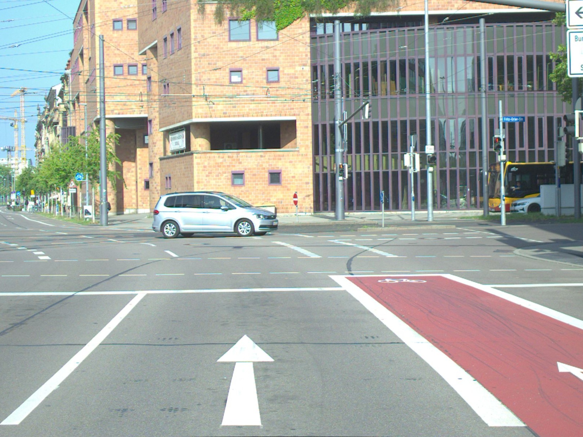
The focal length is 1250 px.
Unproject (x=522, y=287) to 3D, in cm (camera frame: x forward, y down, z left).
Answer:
(1919, 105, -355)

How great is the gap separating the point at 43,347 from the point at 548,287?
9.41 meters

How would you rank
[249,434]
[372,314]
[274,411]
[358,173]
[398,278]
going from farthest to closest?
[358,173], [398,278], [372,314], [274,411], [249,434]

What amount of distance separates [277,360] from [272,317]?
3918mm

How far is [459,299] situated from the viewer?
56.0ft

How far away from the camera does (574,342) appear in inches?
488

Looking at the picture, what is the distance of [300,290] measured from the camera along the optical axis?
1882 centimetres

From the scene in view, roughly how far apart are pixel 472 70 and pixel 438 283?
5925 cm

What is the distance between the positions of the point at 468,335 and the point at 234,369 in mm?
3282

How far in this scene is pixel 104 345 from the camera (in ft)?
40.2

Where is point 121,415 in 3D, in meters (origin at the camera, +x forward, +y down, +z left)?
(8.47, 1.33, 1.15)

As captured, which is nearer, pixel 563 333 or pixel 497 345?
pixel 497 345

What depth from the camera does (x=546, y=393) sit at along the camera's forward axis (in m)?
9.34

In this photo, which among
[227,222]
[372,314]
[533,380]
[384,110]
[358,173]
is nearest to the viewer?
[533,380]

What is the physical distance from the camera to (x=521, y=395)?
9301 mm

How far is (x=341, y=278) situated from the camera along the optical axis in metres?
21.7

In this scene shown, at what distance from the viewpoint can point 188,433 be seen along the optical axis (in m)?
7.84

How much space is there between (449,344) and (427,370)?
64.0 inches

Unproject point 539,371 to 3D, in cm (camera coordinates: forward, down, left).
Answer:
(1050, 127, -208)

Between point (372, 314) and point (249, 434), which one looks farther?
point (372, 314)

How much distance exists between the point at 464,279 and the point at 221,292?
4.69 m

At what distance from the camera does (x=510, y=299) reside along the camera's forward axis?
1705 centimetres

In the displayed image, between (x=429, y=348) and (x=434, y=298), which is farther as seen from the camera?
(x=434, y=298)
